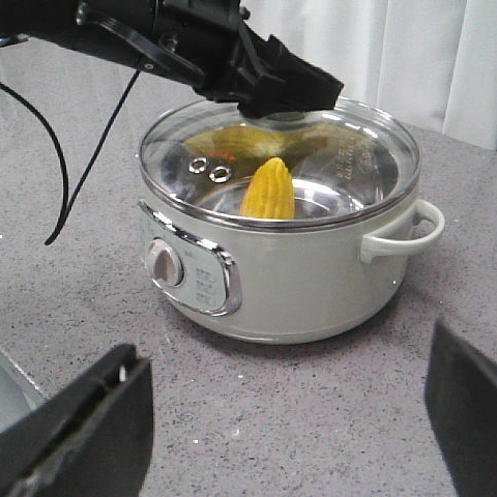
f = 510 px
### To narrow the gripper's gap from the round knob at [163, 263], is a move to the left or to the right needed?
Left.

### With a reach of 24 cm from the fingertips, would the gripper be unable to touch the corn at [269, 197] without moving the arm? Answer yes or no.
Yes.

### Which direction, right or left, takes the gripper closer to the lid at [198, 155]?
Left.

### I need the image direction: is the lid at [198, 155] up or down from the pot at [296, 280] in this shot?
Up.

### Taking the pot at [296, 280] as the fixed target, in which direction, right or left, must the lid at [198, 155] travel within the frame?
Right.

